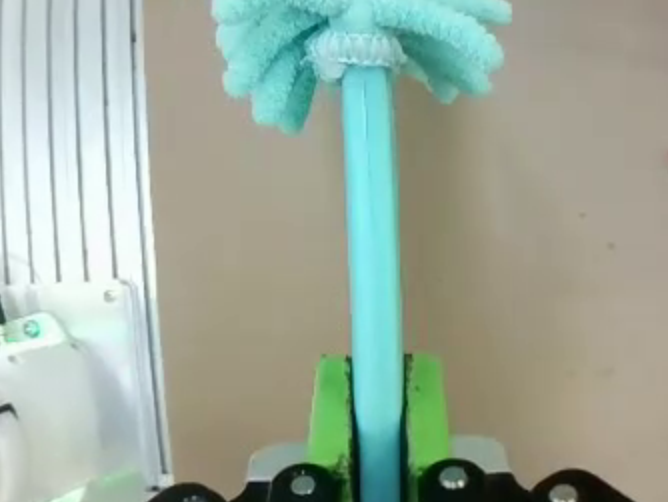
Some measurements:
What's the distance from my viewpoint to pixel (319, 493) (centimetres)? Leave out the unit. 10.4
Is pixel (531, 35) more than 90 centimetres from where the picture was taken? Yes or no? No.
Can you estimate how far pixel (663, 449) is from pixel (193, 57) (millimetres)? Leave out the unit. 398
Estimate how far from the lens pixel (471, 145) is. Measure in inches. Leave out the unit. 16.9
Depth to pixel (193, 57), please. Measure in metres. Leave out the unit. 0.460
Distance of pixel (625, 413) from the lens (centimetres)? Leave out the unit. 41.8
